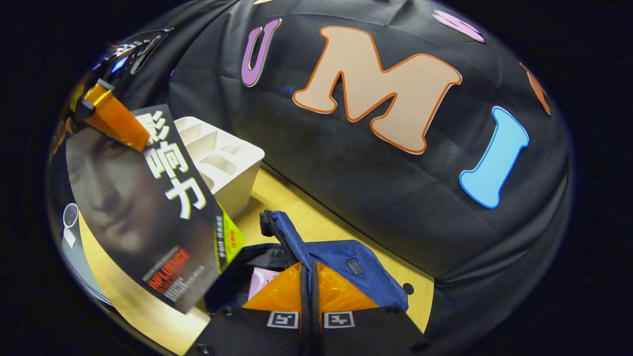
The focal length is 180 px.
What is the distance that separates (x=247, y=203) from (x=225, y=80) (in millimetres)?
530

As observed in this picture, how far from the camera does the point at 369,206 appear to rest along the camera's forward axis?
50.7 centimetres

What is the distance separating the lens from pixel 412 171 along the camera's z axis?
1.302ft

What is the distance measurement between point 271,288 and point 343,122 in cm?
43.0

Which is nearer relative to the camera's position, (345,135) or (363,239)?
(345,135)

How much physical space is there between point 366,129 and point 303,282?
1.318 ft

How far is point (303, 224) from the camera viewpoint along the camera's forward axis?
1.737 ft

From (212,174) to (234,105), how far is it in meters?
0.398

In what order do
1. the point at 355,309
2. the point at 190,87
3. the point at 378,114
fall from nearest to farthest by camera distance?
the point at 355,309 → the point at 378,114 → the point at 190,87

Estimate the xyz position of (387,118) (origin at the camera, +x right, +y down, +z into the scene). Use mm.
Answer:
(166, -161, 367)

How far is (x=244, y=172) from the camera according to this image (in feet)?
1.182

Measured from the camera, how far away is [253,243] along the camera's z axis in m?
0.385

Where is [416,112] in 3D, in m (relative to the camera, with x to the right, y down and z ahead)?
(0.225, -0.172, 0.325)

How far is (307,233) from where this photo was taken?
503 millimetres

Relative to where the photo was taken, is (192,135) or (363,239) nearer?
(192,135)

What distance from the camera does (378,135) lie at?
39.9cm

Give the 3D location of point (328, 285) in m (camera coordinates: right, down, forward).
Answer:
(0.009, 0.082, 0.097)

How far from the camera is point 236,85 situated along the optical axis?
0.507m

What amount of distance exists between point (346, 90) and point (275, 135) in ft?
0.909

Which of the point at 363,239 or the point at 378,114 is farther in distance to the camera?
the point at 363,239

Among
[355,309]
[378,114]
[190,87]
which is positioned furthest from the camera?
[190,87]

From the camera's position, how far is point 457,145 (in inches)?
12.15

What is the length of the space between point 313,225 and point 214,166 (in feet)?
1.173
